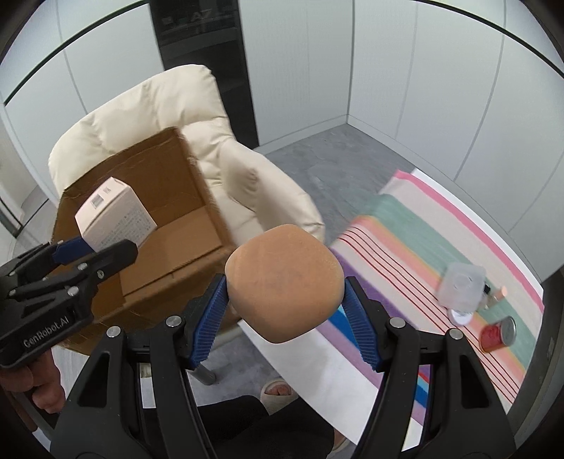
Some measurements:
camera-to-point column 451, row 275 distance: 27cm.
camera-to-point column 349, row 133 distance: 140cm.
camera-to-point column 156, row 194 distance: 40cm.
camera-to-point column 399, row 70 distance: 87cm.
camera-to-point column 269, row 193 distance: 37cm.
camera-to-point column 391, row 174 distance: 112cm.
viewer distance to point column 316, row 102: 120cm.
